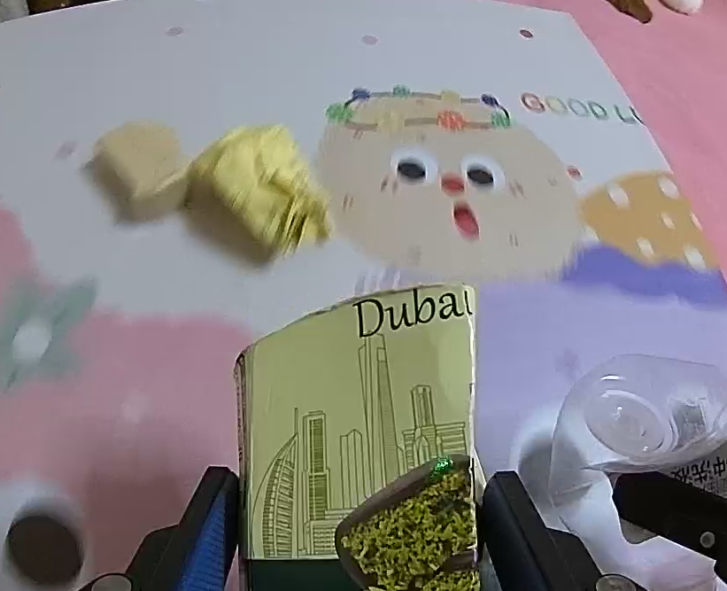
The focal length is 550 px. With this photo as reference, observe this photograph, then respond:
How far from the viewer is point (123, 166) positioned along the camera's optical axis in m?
0.256

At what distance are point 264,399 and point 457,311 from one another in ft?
0.137

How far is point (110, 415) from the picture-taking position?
0.715 ft

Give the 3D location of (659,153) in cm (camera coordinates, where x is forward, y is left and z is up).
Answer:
(37.8, -23.3, 11.7)

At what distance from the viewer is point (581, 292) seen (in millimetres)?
291

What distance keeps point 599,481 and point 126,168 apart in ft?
0.826

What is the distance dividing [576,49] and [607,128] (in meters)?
0.111

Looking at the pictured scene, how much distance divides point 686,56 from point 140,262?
97.7 centimetres

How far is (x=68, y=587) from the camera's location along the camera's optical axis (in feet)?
0.583

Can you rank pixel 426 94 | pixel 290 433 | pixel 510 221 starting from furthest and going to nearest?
pixel 426 94 → pixel 510 221 → pixel 290 433

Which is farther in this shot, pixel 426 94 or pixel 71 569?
pixel 426 94

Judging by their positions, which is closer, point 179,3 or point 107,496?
point 107,496

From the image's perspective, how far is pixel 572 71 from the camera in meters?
0.410

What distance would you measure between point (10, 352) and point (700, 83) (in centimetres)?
99.7

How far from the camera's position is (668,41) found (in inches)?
31.71

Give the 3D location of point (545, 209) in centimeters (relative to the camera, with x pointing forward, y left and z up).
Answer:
(31.8, -11.1, 5.4)

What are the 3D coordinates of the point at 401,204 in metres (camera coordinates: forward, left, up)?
(0.300, -0.021, 0.051)

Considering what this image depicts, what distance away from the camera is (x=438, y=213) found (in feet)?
0.987

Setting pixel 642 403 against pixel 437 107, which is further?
pixel 437 107

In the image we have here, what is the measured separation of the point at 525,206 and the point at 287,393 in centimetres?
25.0

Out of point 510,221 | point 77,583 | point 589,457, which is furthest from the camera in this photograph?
point 510,221

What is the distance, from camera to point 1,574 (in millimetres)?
173

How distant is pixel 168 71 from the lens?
0.333m
